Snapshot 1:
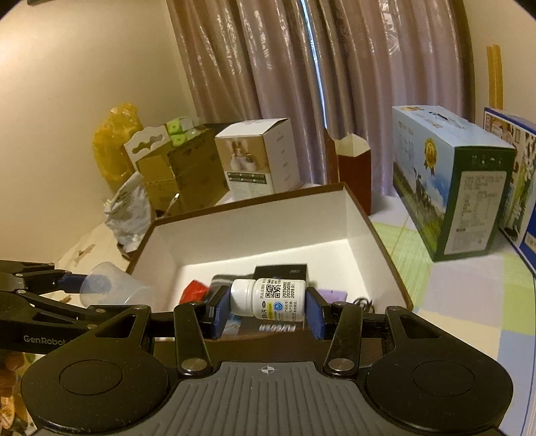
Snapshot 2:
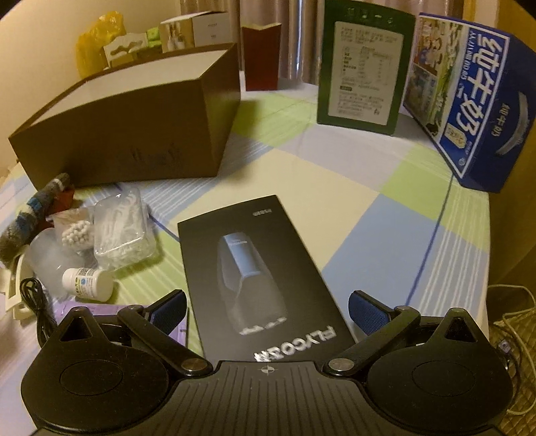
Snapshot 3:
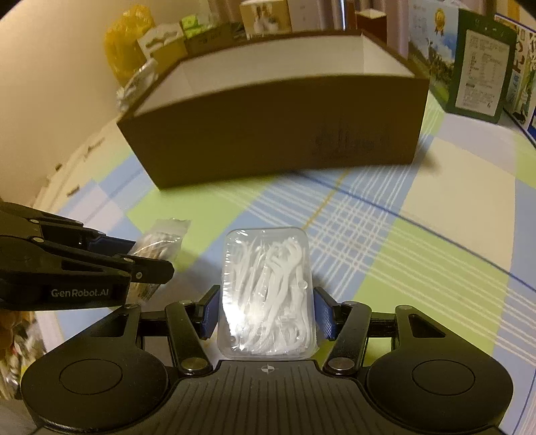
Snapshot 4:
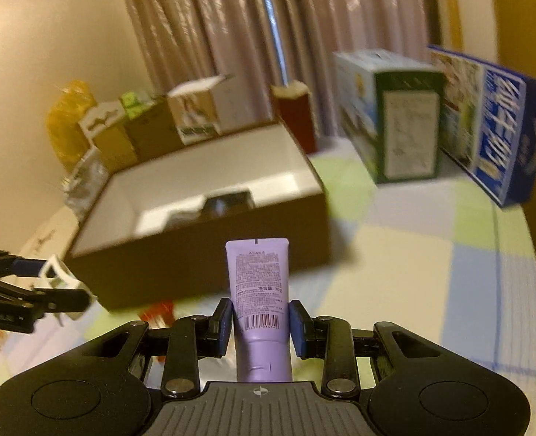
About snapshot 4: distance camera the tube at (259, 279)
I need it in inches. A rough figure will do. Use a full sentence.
The distance between the lens and the tube at (259, 279) is 5 in.
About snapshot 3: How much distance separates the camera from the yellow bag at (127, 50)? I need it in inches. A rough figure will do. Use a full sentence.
The yellow bag at (127, 50) has a depth from the camera of 40 in.
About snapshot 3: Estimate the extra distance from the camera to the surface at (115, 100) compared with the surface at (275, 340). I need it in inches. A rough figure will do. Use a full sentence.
The surface at (115, 100) sits deeper in the scene than the surface at (275, 340), by 47 in.
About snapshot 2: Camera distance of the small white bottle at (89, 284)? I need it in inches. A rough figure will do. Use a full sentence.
The depth of the small white bottle at (89, 284) is 7 in.
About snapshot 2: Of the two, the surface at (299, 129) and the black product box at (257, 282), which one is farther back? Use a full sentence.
Of the two, the surface at (299, 129) and the black product box at (257, 282), the farther is the surface at (299, 129).
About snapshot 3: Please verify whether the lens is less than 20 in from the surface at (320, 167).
yes
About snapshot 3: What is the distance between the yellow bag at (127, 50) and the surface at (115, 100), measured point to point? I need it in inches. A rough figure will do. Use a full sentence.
The estimated distance from the surface at (115, 100) to the yellow bag at (127, 50) is 16 in.
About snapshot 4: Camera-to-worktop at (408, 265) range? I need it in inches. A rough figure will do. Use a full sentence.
In camera coordinates, the worktop at (408, 265) has a depth of 13 in.
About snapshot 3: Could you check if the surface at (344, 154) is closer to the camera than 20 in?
yes
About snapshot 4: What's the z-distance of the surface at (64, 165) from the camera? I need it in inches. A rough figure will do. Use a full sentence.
The distance between the lens and the surface at (64, 165) is 54 in.
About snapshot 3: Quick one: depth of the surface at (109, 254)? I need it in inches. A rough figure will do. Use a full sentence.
The surface at (109, 254) appears at a camera distance of 7 in.
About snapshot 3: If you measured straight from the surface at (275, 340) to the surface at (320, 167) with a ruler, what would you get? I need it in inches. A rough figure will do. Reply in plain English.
Straight-line distance, the surface at (275, 340) to the surface at (320, 167): 9 in.
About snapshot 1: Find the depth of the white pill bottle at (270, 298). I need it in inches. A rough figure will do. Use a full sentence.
The range from the camera to the white pill bottle at (270, 298) is 5 in.
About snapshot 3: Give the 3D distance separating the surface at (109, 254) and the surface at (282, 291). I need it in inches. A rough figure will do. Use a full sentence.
The distance separating the surface at (109, 254) and the surface at (282, 291) is roughly 6 in.
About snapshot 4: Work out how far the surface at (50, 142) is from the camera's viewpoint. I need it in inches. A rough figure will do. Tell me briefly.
The surface at (50, 142) sits 50 in from the camera.
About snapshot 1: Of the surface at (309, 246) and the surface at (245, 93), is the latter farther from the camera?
yes
